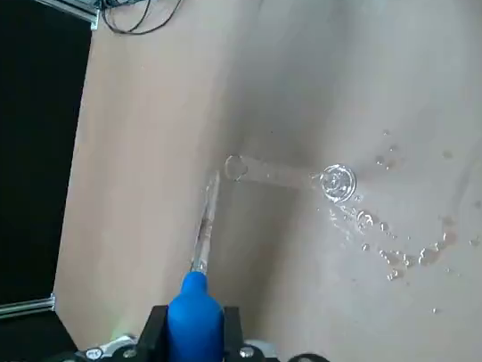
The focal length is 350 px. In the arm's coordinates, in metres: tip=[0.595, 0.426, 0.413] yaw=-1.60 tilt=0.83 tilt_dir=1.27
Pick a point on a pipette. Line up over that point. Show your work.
Pipette: at (195, 324)
Where the gripper would land: (445, 262)
Error right in the picture ≈ 0.017 m (as if seen from straight overhead; perspective puts the point's pixel left of the landing spot)
Error up in the picture ≈ 0.005 m (as if seen from straight overhead; perspective puts the point's pixel below the landing spot)
Picture right, in the arm's axes = (cos(yaw), sin(yaw)) = (cos(-1.60), sin(-1.60)) = (-0.029, -1.000)
Picture up, in the arm's axes = (-sin(yaw), cos(yaw)) = (1.000, -0.029)
Move = error right × picture right + error up × picture up = 0.017 × (-0.029, -1.000) + 0.005 × (1.000, -0.029) = (0.005, -0.017) m
New position = tip + move = (0.595, 0.426) + (0.005, -0.017) = (0.600, 0.409) m
Length of the move = √(0.005² + (-0.017)²) = 0.018 m
Lined up before moving (within 0.02 m)? 0.018 < 0.02, so yes
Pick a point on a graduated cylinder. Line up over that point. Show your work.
Graduated cylinder: at (238, 169)
Where the gripper would land: (445, 262)
Error right in the picture ≈ -0.135 m
Error up in the picture ≈ 0.109 m
Picture right, in the arm's axes = (cos(yaw), sin(yaw)) = (cos(-1.60), sin(-1.60)) = (-0.029, -1.000)
Picture up, in the arm's axes = (-sin(yaw), cos(yaw)) = (1.000, -0.029)
Move = error right × picture right + error up × picture up = -0.135 × (-0.029, -1.000) + 0.109 × (1.000, -0.029) = (0.113, 0.132) m
New position = tip + move = (0.595, 0.426) + (0.113, 0.132) = (0.708, 0.558) m
Length of the move = √(0.113² + 0.132²) = 0.174 m
Lined up before moving (within 0.02 m)? 0.174 ≥ 0.02, so no
